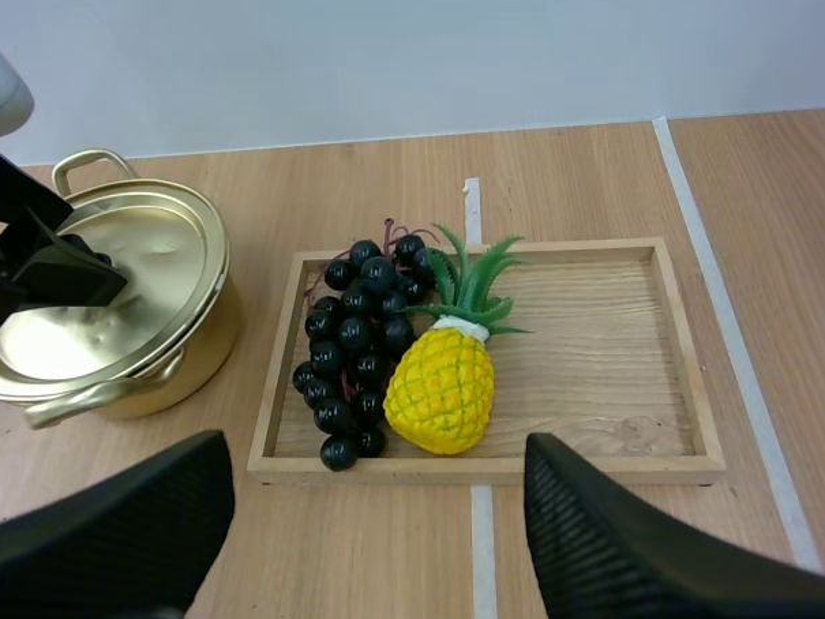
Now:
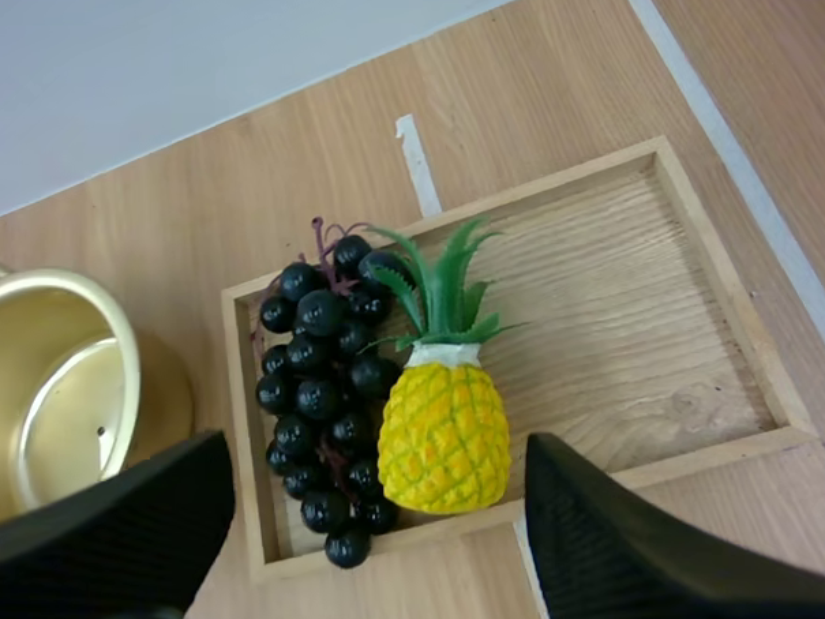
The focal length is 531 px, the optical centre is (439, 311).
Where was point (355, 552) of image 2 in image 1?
[345, 458]
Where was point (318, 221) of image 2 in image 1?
[390, 221]
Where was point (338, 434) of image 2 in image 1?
[361, 366]
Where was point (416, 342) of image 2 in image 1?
[442, 314]
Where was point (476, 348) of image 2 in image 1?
[486, 333]
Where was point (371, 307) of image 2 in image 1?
[412, 289]
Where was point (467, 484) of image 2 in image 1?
[453, 415]
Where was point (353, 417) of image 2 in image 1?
[376, 358]
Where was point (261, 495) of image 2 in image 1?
[274, 408]
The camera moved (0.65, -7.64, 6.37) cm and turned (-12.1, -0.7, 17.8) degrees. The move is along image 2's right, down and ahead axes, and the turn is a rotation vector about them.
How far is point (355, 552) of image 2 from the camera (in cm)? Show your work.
Match in image 1: (345, 458)
Lens distortion: small
With the camera's turn undone = (345, 458) rotated by (12.1, 0.7, -17.8) degrees = (386, 363)
Parallax in y = 363 - 552 = -189 px
Pixels from centre = 363 - 311 = 52 px
Depth = (focal length * move down - pixels from centre * move ahead) / parallax = (531 * (-7.64) - 52 * 6.37) / (-189) = (-4056.84 - 331.24) / (-189) = -4388.08 / (-189) = 23.2 cm
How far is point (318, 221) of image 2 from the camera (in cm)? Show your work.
Match in image 1: (390, 221)
Lens distortion: small
With the camera's turn undone = (390, 221) rotated by (12.1, 0.7, -17.8) degrees = (349, 122)
Parallax in y = 122 - 221 = -99 px
Pixels from centre = 122 - 311 = -189 px
Depth = (focal length * move down - pixels from centre * move ahead) / parallax = (531 * (-7.64) - (-189) * 6.37) / (-99) = (-4056.84 - (-1203.93)) / (-99) = -2852.91 / (-99) = 28.8 cm
